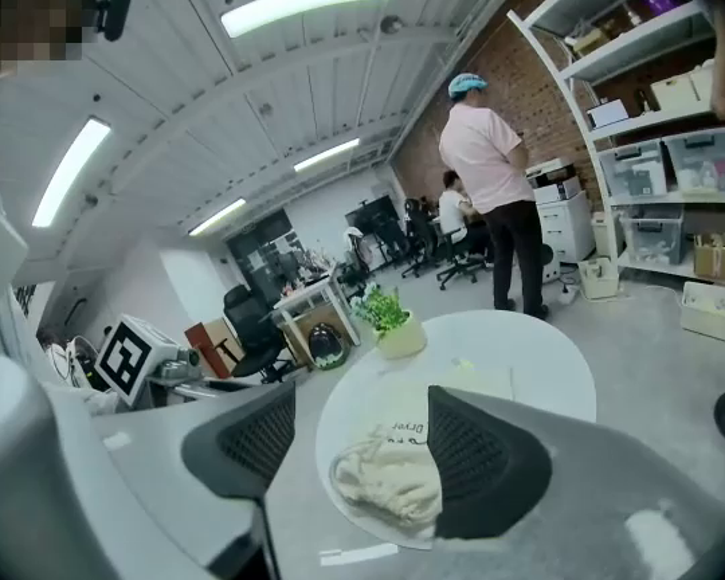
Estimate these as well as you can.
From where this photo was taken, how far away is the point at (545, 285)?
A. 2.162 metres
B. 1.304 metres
B.
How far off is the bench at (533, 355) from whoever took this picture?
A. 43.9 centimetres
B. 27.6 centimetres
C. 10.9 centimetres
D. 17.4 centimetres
B.
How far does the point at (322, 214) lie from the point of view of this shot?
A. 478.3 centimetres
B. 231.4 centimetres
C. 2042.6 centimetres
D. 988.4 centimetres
A.
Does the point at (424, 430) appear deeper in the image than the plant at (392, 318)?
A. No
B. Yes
A.
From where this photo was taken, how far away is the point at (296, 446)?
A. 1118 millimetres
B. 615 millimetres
A.
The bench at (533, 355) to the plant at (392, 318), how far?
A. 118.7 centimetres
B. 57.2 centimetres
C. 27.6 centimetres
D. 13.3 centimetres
C.
